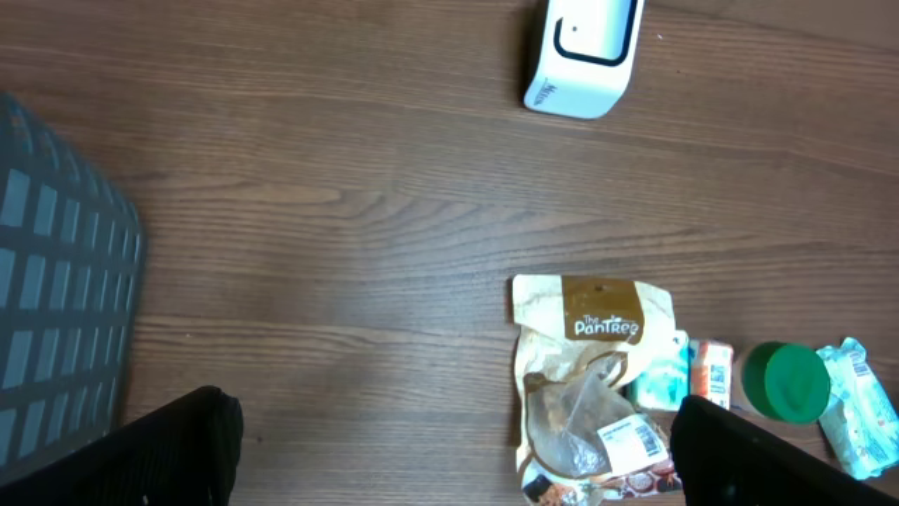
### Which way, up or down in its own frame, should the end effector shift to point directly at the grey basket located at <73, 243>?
down

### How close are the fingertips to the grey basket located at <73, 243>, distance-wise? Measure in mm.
270 mm

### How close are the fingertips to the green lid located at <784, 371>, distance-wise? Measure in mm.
404 mm

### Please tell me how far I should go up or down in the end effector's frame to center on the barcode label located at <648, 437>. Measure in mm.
228 mm down

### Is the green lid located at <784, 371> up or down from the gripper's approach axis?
down

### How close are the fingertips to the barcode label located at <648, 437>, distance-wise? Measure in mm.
343 mm

